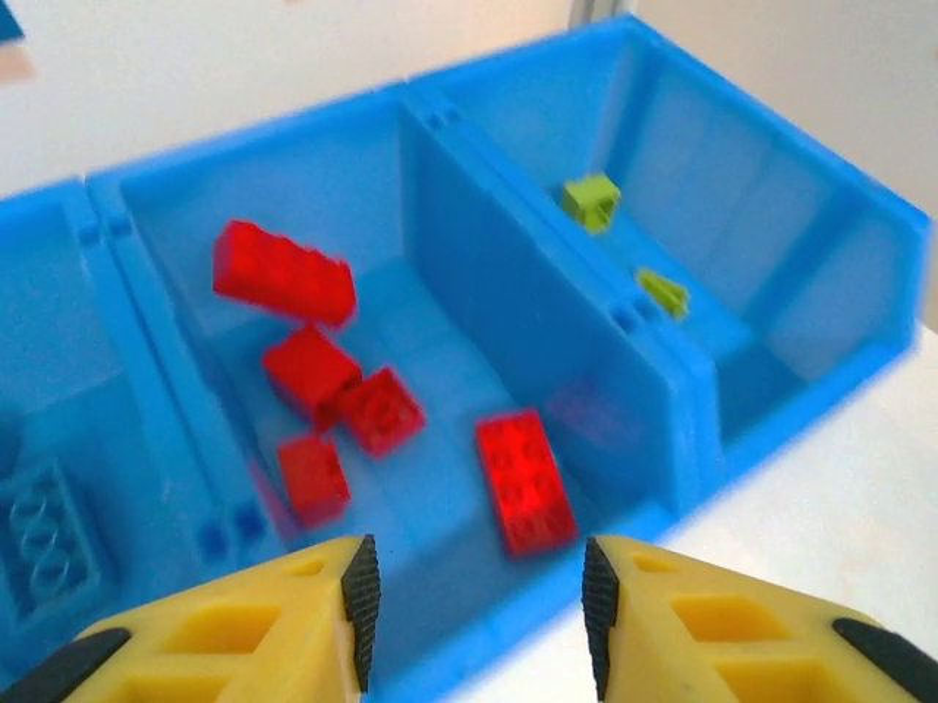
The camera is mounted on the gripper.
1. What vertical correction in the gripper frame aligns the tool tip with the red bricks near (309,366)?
down by 5.9 centimetres
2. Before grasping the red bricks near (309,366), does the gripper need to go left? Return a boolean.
true
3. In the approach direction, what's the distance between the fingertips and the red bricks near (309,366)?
18.3 centimetres
